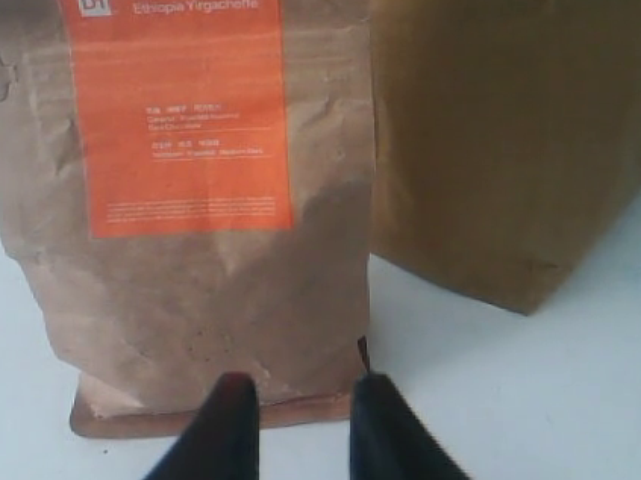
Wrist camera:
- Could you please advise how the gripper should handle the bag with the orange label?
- Grip it gently but securely, as the bag looks flexible and could crumple or tear if squeezed too hard.
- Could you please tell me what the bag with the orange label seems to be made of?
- It seems to be made of brown kraft paper.
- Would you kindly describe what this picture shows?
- Two dark gripper fingers point toward a brown bag with an orange label reading "Ethiopia Yirgacheffe", with another plain brown item behind it to the right, on a pale surface.
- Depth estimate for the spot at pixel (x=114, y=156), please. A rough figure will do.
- 23 centimeters
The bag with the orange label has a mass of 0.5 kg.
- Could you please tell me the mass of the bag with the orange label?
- The bag with the orange label has a mass of 0.5 kg.
